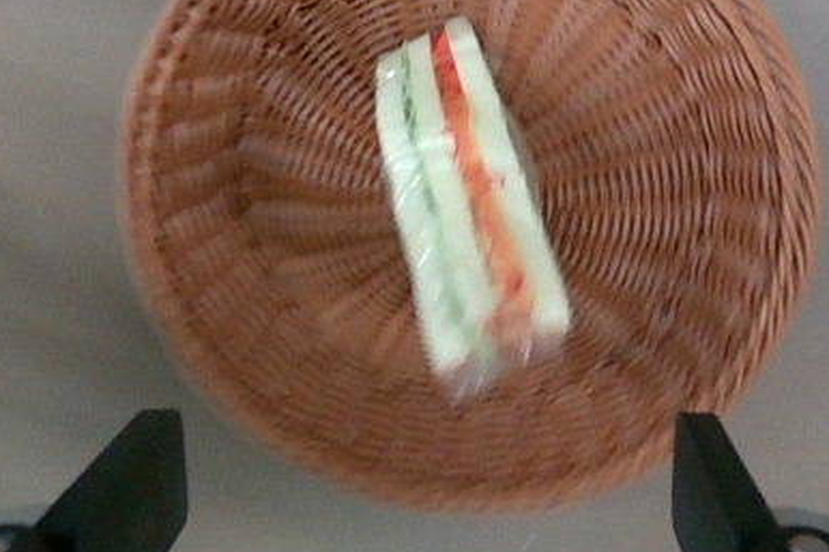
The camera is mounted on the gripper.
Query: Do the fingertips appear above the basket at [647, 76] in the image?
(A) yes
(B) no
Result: B
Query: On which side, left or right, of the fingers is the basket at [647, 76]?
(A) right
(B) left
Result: A
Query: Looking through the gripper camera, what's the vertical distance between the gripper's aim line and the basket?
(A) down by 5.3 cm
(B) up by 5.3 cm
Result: B
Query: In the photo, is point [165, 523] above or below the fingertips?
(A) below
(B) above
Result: A
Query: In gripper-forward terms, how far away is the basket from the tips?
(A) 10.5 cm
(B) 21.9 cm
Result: B
